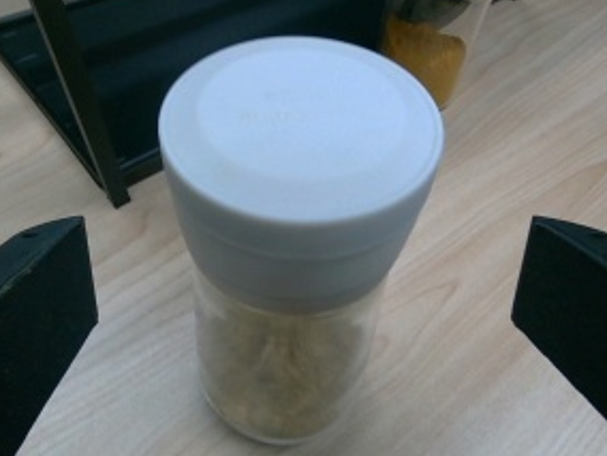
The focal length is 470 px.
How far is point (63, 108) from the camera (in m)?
0.28
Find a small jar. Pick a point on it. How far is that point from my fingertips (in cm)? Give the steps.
Where the fingertips would meet: at (308, 242), depth ≈ 11.2 cm
Small jar: at (439, 5), depth ≈ 24.9 cm
Forward = object depth - fingertip depth = 24.9 - 11.2 = 13.7 cm
Right of the fingertips ≈ 8.3 cm
Down from the fingertips ≈ -12.5 cm
Straight-line distance = √(forward² + right² + down²) = √(13.7² + 8.3² + (-12.5)²) = 20.3 cm
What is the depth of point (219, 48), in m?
0.33
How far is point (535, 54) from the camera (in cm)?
34.2
